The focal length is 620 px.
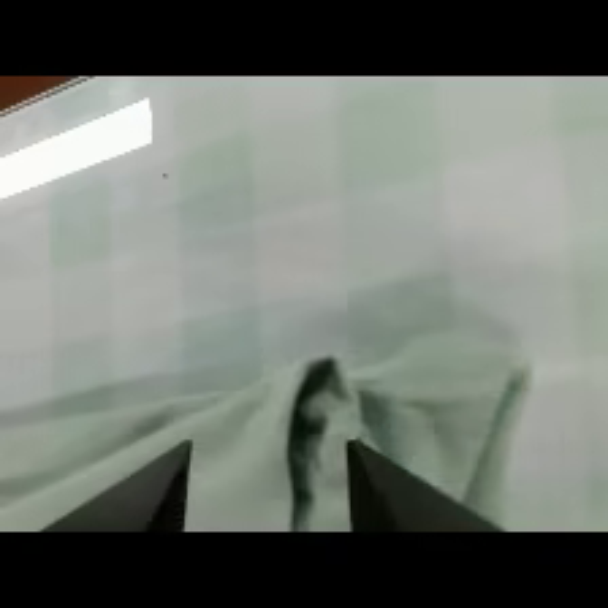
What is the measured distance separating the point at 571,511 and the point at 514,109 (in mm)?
141

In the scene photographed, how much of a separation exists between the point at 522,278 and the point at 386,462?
0.296 ft

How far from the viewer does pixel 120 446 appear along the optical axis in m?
0.29

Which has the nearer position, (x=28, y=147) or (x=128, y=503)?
(x=128, y=503)

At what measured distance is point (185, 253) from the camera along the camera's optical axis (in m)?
0.28

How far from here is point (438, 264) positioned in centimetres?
23.2

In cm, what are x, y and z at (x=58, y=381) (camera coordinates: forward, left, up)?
(31.1, 10.3, -2.2)

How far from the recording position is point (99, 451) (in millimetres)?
297

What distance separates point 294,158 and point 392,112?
0.143 feet

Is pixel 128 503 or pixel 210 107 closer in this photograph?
pixel 128 503

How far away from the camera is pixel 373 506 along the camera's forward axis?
166 millimetres

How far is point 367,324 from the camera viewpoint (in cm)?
24.3

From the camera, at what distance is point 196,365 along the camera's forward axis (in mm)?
277

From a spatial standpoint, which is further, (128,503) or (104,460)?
(104,460)

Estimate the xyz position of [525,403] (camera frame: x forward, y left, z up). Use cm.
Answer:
(21.5, -9.0, -2.3)

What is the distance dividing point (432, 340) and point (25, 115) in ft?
0.83

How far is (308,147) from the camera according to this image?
0.26 meters

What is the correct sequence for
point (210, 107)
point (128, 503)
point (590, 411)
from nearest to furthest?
point (128, 503)
point (590, 411)
point (210, 107)

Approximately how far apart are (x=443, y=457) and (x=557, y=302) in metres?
0.07

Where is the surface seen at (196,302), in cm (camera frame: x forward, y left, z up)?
(27.9, 3.0, 1.6)

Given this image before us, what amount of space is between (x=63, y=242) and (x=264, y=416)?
0.14m

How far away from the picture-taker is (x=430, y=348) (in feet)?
0.76

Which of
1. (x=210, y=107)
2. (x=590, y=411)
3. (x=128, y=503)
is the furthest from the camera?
(x=210, y=107)
